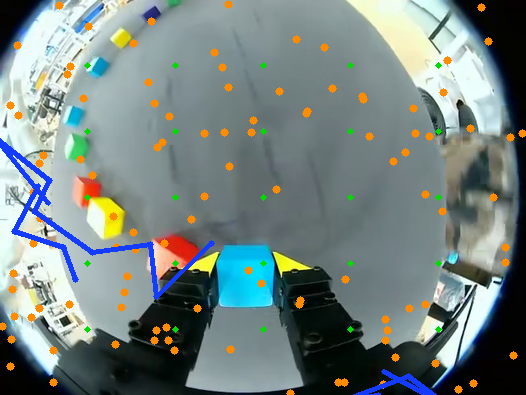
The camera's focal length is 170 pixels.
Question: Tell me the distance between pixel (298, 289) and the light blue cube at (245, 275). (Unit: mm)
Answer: ~32mm.

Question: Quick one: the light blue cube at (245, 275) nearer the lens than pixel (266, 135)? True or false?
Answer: True.

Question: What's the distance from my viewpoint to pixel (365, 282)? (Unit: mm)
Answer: ~123mm.

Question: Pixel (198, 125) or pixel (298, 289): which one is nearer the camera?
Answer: Pixel (298, 289).

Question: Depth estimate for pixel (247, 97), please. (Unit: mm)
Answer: ~137mm.

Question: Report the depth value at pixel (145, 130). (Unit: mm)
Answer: ~150mm.

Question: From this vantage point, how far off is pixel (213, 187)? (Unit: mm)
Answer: ~140mm.

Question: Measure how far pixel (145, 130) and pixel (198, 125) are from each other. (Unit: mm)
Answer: ~66mm.

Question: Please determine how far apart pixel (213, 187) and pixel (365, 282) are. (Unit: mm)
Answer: ~169mm.

